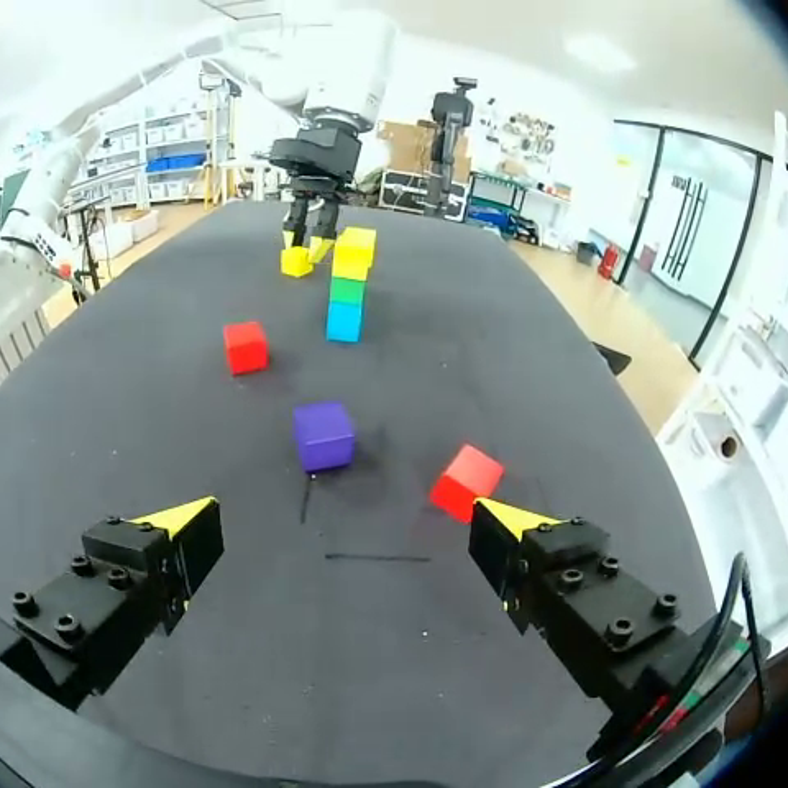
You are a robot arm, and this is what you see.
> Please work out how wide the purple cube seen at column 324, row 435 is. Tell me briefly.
Somewhere near 3.3 cm.
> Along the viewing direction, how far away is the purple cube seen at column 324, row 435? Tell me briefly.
Looks like 19.6 cm.
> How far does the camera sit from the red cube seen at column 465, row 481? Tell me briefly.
The camera is 17.9 cm from the red cube seen at column 465, row 481.
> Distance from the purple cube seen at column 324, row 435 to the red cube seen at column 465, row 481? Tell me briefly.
Roughly 8.3 cm in a straight line.
